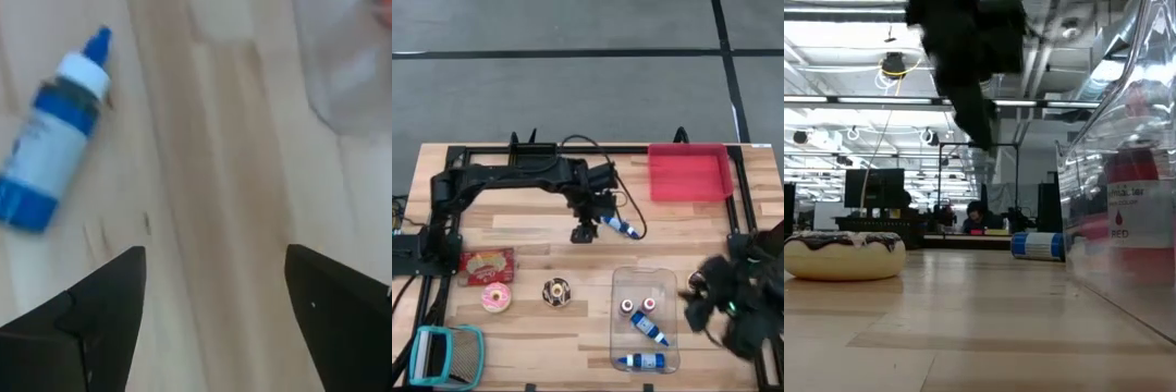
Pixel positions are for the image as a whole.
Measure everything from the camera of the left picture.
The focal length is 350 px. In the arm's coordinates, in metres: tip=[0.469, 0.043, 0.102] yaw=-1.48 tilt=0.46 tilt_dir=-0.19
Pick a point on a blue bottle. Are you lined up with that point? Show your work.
Blue bottle: pixel (46, 143)
Where the gripper would land: (182, 247)
Gap right in the picture ~ -0.071 m
Gap up in the picture ~ 0.054 m
Picture right, in the arm's axes = (cos(yaw), sin(yaw)) = (cos(-1.48), sin(-1.48)) = (0.091, -0.996)
Picture up, in the arm's axes = (-sin(yaw), cos(yaw)) = (0.996, 0.091)
Move = gap right * picture right + gap up * picture up = -0.071 * (0.091, -0.996) + 0.054 * (0.996, 0.091) = (0.047, 0.076) m
Target = tip + move = (0.469, 0.043) + (0.047, 0.076) = (0.516, 0.119) m
Distance to move = sqrt(0.047**2 + 0.076**2) = 0.089 m
Lined up (within 0.02 m)? 0.089 >= 0.02, so no
